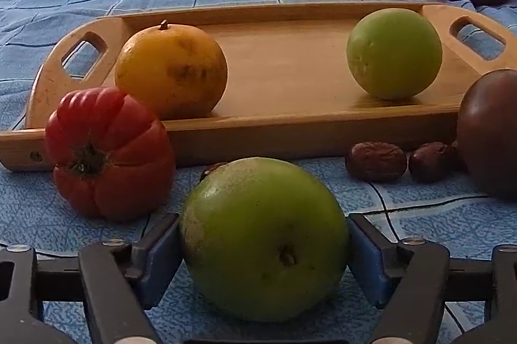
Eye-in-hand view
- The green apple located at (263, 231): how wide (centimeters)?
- 5.0 centimeters
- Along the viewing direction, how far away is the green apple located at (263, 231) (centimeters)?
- 12.1 centimeters
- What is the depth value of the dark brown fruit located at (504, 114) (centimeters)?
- 18.0 centimeters
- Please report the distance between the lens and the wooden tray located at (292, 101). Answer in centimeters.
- 28.5 centimeters
